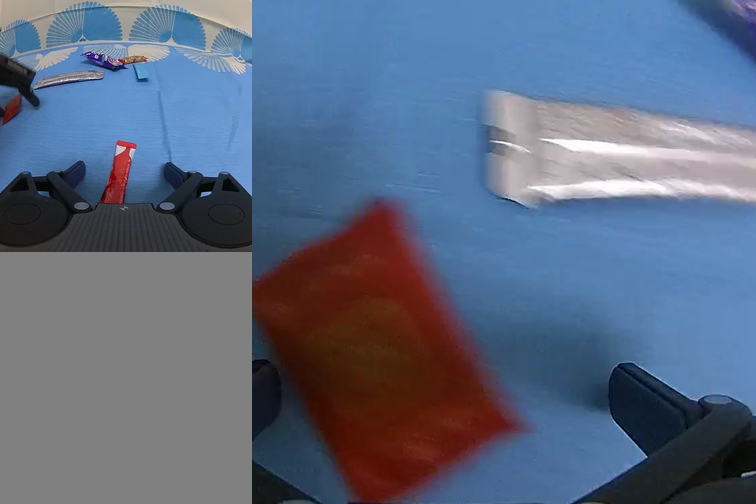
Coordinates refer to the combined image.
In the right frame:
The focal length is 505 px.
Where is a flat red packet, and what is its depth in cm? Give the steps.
Pixel: (377, 354)
Endpoints: (312, 242), (443, 471)
Size in pixels = sqrt((443 - 312)^2 + (471 - 242)^2) = 264 px
Real size: about 8.1 cm
Distance from the camera = focal length * real size / size in pixels = 505 * 8.1 / 264 = 15.5 cm
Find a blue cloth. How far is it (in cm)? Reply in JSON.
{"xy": [258, 63], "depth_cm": 16.7}
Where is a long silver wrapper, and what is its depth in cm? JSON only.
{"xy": [658, 161], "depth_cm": 17.0}
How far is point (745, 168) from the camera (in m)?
0.18
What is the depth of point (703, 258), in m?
0.17
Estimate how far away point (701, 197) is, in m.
0.17
